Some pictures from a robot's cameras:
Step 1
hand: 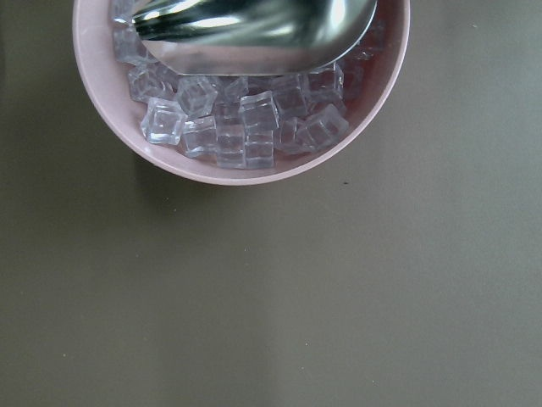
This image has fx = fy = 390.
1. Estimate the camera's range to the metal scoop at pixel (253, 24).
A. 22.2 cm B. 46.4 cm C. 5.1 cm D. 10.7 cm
A. 22.2 cm
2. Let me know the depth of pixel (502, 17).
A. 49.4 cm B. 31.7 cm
B. 31.7 cm
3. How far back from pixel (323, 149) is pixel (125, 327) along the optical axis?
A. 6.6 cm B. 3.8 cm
A. 6.6 cm
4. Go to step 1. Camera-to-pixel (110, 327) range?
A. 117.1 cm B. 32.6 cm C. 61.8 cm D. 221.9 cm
B. 32.6 cm
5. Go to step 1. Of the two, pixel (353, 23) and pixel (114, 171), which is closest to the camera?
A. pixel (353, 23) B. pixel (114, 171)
A. pixel (353, 23)
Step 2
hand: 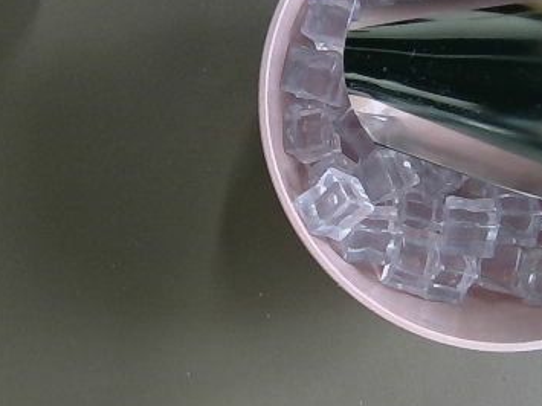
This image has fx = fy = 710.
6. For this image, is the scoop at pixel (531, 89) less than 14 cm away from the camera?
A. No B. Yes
A. No
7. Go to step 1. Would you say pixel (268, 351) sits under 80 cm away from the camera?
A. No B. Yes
B. Yes
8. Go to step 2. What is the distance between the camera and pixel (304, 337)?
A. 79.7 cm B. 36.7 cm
B. 36.7 cm
